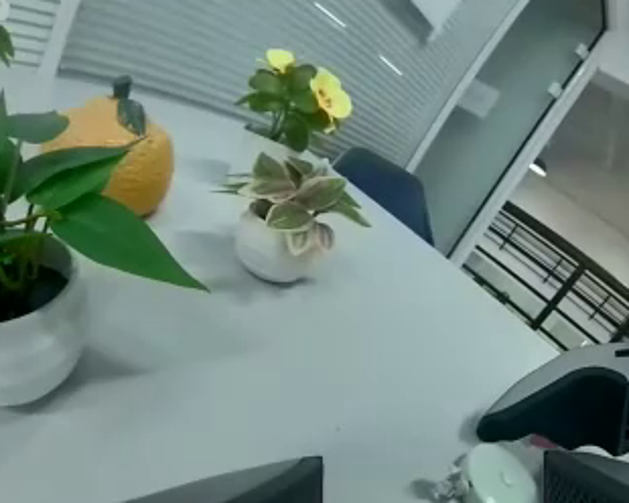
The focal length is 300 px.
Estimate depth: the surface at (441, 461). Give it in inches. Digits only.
5.1
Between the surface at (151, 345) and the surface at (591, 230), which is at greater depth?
surface at (591, 230)
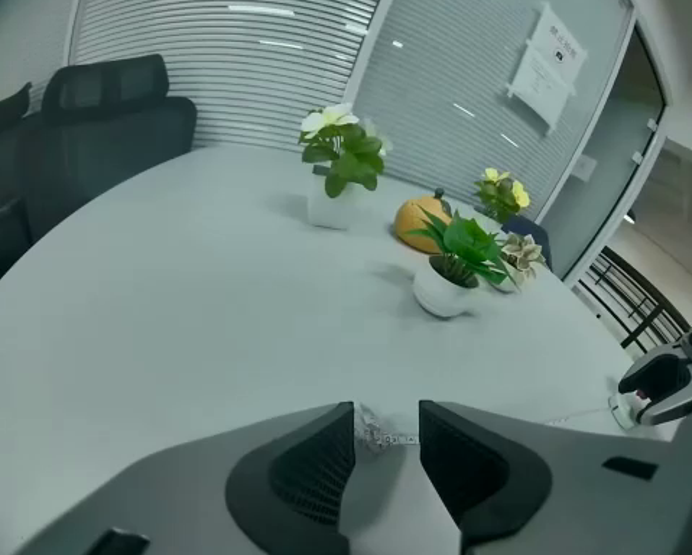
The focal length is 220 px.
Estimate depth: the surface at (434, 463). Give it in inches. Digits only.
2.7
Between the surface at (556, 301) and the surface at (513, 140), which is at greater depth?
surface at (513, 140)
